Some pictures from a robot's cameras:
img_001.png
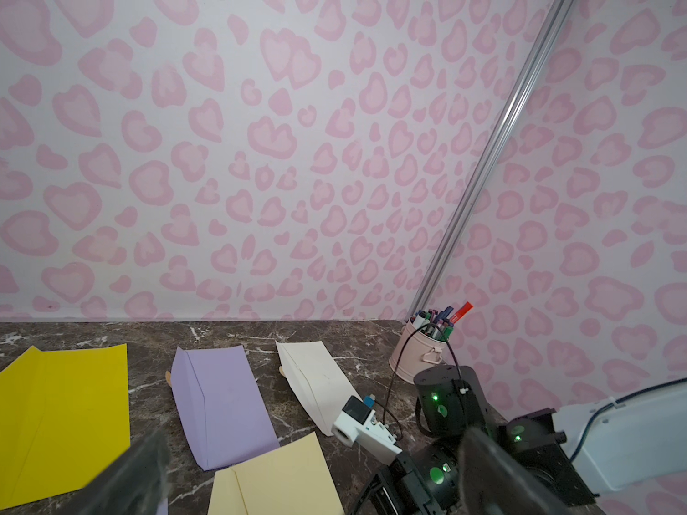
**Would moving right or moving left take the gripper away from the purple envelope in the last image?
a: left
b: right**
b: right

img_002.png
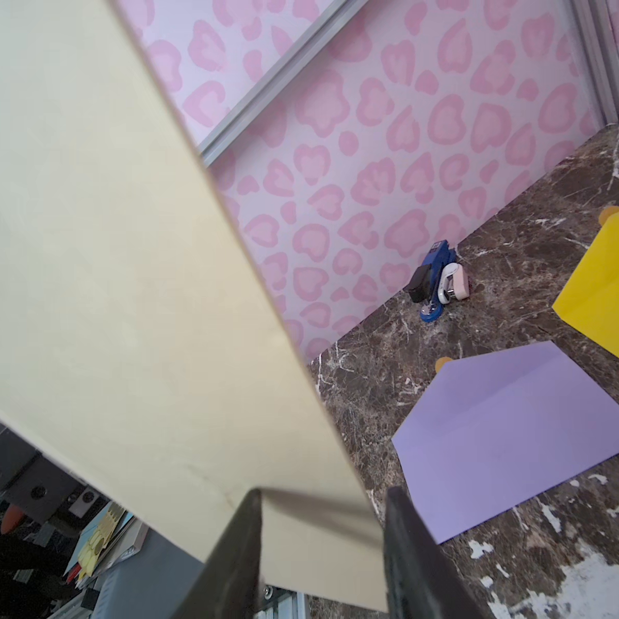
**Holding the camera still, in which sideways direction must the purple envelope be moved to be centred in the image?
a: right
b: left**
b: left

